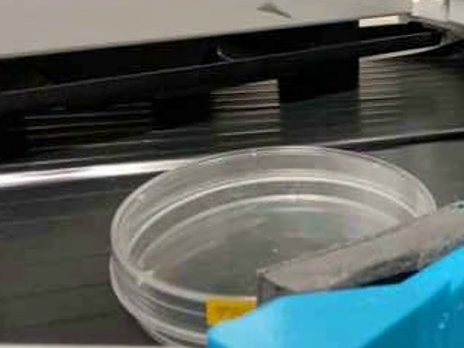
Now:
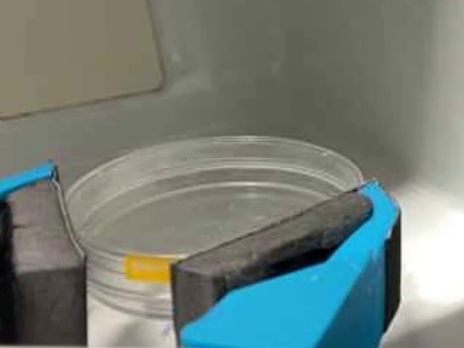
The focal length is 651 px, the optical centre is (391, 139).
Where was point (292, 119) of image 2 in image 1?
out of view
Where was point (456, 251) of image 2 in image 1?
out of view
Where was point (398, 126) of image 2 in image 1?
out of view
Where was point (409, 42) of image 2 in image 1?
out of view
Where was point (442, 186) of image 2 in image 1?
out of view
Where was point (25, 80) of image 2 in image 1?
out of view
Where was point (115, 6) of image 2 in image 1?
out of view
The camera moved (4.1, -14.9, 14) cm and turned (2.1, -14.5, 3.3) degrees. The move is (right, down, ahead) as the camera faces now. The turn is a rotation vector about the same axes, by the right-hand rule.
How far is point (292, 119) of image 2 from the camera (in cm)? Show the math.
In image 1: out of view, so can't triangulate
Estimated depth ≈ 46.9 cm
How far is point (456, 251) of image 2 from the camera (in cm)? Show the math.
In image 1: out of view, so can't triangulate
Estimated depth ≈ 27.1 cm
